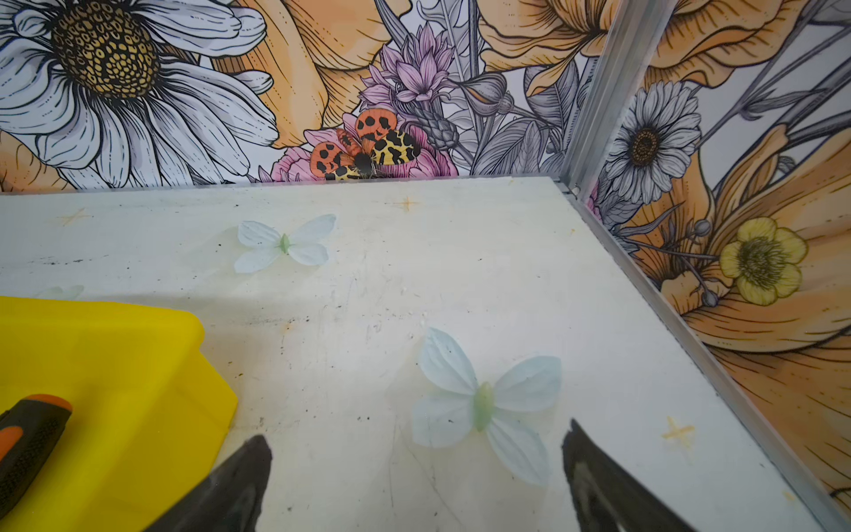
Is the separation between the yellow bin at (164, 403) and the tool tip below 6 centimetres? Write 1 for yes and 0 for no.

0

